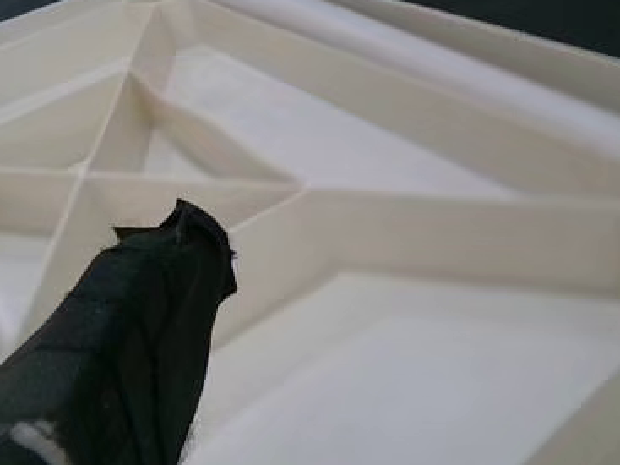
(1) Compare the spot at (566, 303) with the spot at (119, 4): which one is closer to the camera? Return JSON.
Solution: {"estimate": "spot at (566, 303)"}
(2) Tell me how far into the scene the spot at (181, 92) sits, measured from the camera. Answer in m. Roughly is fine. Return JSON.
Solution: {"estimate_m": 0.37}
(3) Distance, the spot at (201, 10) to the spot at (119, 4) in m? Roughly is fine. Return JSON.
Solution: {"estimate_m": 0.08}
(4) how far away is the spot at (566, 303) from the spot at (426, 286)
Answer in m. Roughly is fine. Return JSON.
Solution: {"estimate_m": 0.04}
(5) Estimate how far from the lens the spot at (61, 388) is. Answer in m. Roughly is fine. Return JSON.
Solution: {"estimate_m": 0.07}
